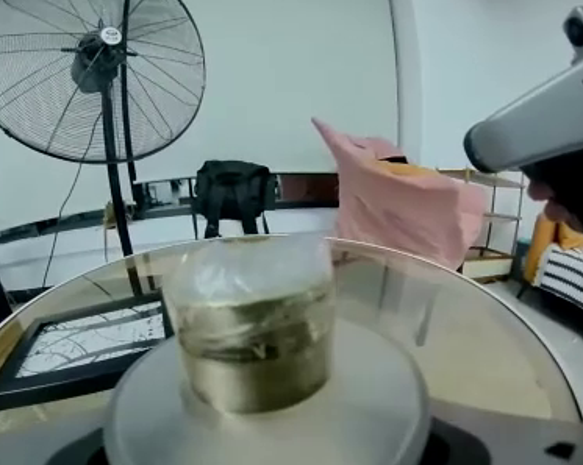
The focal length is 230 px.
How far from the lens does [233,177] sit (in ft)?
4.074

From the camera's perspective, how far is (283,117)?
1461mm

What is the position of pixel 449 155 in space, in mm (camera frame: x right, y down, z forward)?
(1131, -586, 1551)

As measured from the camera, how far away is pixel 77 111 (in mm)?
529

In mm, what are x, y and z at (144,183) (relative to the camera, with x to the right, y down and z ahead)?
(-936, -346, 1373)

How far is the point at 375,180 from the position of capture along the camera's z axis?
909mm

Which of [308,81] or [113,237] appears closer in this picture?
[113,237]

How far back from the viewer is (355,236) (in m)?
1.068

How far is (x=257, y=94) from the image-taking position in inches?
54.99

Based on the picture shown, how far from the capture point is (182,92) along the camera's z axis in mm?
747

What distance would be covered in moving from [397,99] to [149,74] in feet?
5.274

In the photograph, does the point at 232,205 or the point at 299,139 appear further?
the point at 299,139

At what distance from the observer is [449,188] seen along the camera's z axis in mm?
712

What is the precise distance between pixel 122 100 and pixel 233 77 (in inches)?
35.23

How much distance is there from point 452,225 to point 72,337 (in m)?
1.004

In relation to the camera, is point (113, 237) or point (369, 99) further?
point (369, 99)

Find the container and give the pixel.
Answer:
(253,315)

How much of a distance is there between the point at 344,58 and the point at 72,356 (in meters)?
1.926

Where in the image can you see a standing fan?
(86, 60)
